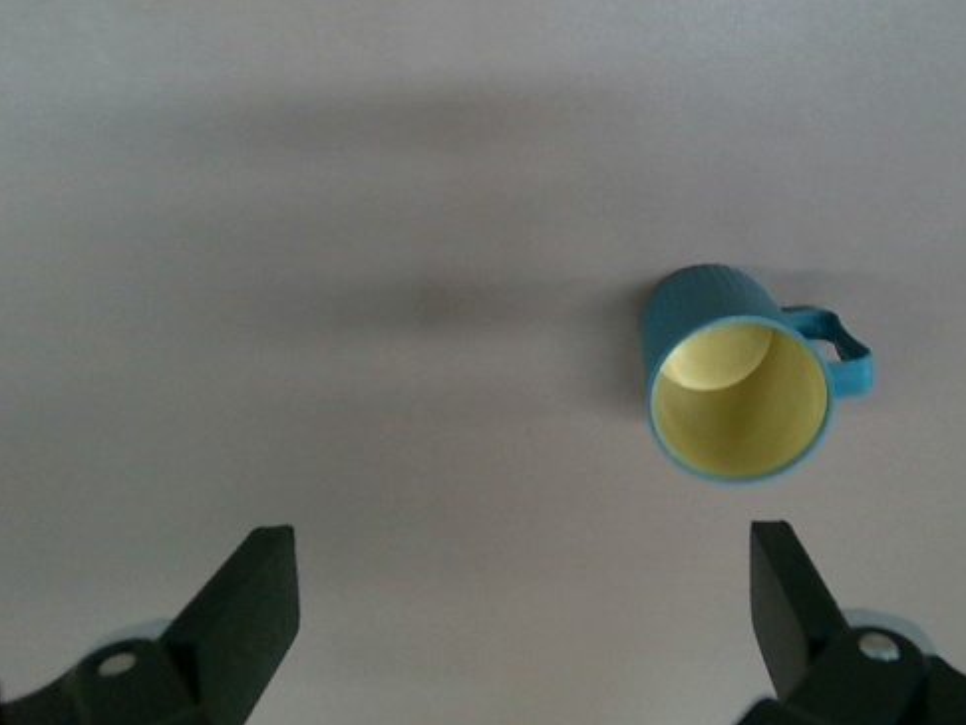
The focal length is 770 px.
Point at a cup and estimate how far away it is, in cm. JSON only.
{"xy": [744, 390], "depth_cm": 42.2}
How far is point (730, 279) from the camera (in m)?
0.398
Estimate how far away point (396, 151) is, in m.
0.410
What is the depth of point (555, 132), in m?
0.405
